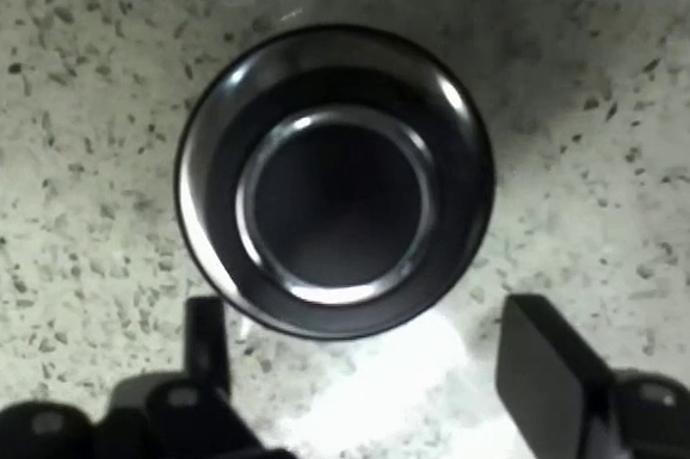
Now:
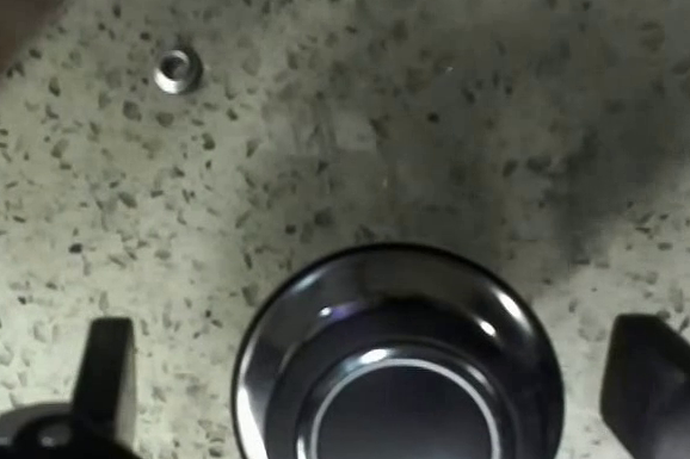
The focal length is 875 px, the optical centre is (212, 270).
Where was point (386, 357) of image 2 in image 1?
[317, 117]
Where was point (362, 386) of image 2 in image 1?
[294, 144]
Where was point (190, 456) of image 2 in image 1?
[140, 271]
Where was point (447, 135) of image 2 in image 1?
out of view
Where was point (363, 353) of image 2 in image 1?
[294, 116]
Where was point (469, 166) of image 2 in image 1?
out of view
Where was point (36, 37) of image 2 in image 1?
out of view
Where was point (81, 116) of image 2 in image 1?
out of view
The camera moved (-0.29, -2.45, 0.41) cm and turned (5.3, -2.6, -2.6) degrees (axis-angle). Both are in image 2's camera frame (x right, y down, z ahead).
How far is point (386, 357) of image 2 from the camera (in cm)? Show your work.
In image 1: (317, 117)
Lens distortion: small
Without the rotation = (317, 117) rotated by (-5.3, 2.6, 2.6) degrees = (361, 204)
Shift in y = 204 - 357 = -153 px
Pixels from centre = 204 - 270 = -66 px
Depth = (focal length · move down - pixels from centre · move ahead) / shift = (875 · (-2.45) - (-66) · 0.41) / (-153) = (-2143.75 - (-27.06)) / (-153) = -2116.69 / (-153) = 13.8 cm
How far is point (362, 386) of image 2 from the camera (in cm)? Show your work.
In image 1: (294, 144)
Lens distortion: small
Without the rotation = (294, 144) rotated by (-5.3, 2.6, 2.6) degrees = (337, 230)
Shift in y = 230 - 386 = -156 px
Pixels from centre = 230 - 270 = -40 px
Depth = (focal length · move down - pixels from centre · move ahead) / shift = (875 · (-2.45) - (-40) · 0.41) / (-156) = (-2143.75 - (-16.4)) / (-156) = -2127.35 / (-156) = 13.6 cm
